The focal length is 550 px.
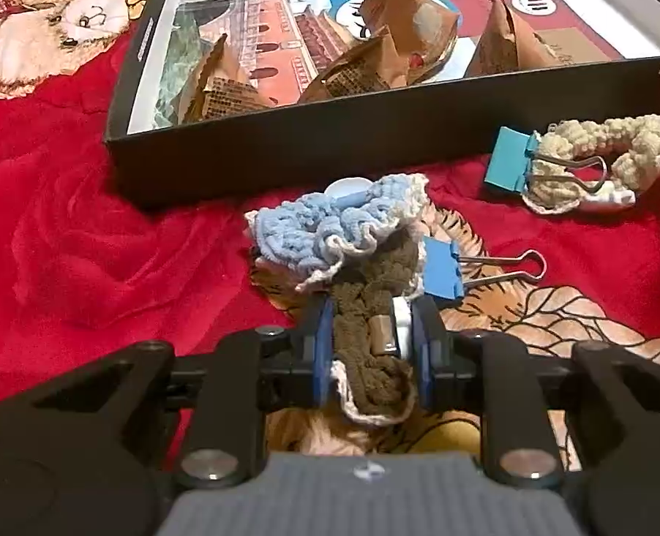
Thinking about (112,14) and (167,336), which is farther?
(112,14)

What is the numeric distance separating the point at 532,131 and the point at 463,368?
0.158 metres

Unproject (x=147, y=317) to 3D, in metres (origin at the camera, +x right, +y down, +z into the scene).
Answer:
(-0.065, 0.019, 0.187)

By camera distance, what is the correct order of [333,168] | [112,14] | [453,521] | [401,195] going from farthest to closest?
[112,14]
[333,168]
[401,195]
[453,521]

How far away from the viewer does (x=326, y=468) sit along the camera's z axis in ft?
0.214

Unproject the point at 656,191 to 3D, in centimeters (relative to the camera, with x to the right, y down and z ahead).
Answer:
(13.9, -2.8, 20.2)

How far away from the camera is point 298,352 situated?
10.7 cm

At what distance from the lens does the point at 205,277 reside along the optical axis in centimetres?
19.9

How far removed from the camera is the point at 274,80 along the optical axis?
0.900 ft

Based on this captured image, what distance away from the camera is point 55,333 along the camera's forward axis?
17.5 cm

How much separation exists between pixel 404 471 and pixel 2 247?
207 millimetres

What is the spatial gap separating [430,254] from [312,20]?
19.8cm

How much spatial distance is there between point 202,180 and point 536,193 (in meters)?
0.135

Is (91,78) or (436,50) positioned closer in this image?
(436,50)

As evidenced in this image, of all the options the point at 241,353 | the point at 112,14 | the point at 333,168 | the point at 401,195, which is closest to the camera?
the point at 241,353

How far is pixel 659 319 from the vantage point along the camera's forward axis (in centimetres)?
16.4

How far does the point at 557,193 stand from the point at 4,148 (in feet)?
0.904

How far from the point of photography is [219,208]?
8.84 inches

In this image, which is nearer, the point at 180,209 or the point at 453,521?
the point at 453,521

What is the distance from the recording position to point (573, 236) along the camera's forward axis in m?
0.193

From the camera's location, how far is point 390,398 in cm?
13.7

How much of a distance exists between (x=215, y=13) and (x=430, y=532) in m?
0.346

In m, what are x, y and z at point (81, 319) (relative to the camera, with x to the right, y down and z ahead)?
(-0.088, 0.021, 0.180)
